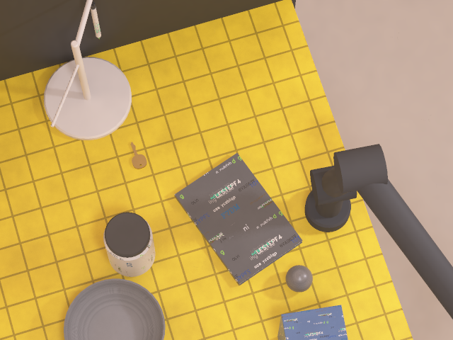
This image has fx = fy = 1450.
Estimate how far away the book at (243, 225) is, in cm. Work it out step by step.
Actual size ~ 19.6 cm
Edge pixels: (206, 174), (271, 264)
Apparent size = sqrt((271 - 206)**2 + (264 - 174)**2) = 111 px
Distance = focal length * actual size / apparent size = 1450 * 19.6 / 111 = 256.0 cm
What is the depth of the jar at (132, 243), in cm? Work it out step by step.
Actual size ~ 7.9 cm
Edge pixels: (106, 250), (152, 238)
Apparent size = sqrt((152 - 106)**2 + (250 - 238)**2) = 48 px
Distance = focal length * actual size / apparent size = 1450 * 7.9 / 48 = 238.6 cm
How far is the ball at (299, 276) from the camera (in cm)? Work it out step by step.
Actual size ~ 4.5 cm
Edge pixels: (299, 265), (299, 292)
Apparent size = 292 - 265 = 27 px
Distance = focal length * actual size / apparent size = 1450 * 4.5 / 27 = 241.7 cm
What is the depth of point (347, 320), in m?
2.468
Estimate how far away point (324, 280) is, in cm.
249.0
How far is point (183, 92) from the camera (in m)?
2.599
